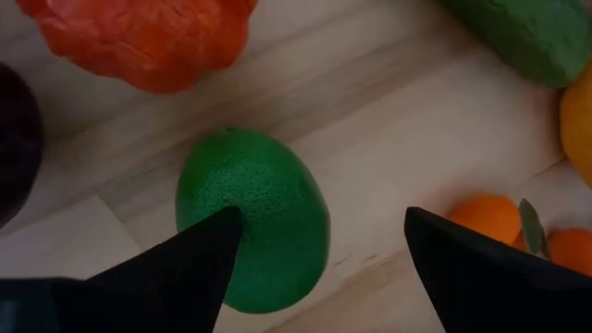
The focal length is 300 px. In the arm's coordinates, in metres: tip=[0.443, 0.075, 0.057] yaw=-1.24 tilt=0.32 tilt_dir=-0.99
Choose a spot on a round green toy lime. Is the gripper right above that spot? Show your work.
Round green toy lime: at (243, 172)
Going straight down, the gripper lands at: (316, 211)
Error right in the picture: about -0.028 m
Error up in the picture: about 0.018 m
Picture right, in the arm's axes = (cos(yaw), sin(yaw)) = (cos(-1.24), sin(-1.24)) = (0.325, -0.946)
Picture up, in the arm's axes = (-sin(yaw), cos(yaw)) = (0.946, 0.325)
Move = error right * picture right + error up * picture up = -0.028 * (0.325, -0.946) + 0.018 * (0.946, 0.325) = (0.008, 0.032) m
Target = tip + move = (0.443, 0.075) + (0.008, 0.032) = (0.451, 0.107) m
Distance to move = sqrt(0.008^2 + 0.032^2) = 0.033 m
Lined up (within 0.02 m)? 0.033 >= 0.02, so no
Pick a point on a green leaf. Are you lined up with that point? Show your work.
Green leaf: at (533, 231)
Going straight down, the gripper lands at: (316, 211)
Error right in the picture: about 0.155 m
Error up in the picture: about -0.043 m
Picture right, in the arm's axes = (cos(yaw), sin(yaw)) = (cos(-1.24), sin(-1.24)) = (0.325, -0.946)
Picture up, in the arm's axes = (-sin(yaw), cos(yaw)) = (0.946, 0.325)
Move = error right * picture right + error up * picture up = 0.155 * (0.325, -0.946) + (-0.043) * (0.946, 0.325) = (0.010, -0.161) m
Target = tip + move = (0.443, 0.075) + (0.010, -0.161) = (0.453, -0.086) m
Distance to move = sqrt(0.010^2 + (-0.161)^2) = 0.161 m
Lined up (within 0.02 m)? 0.161 >= 0.02, so no
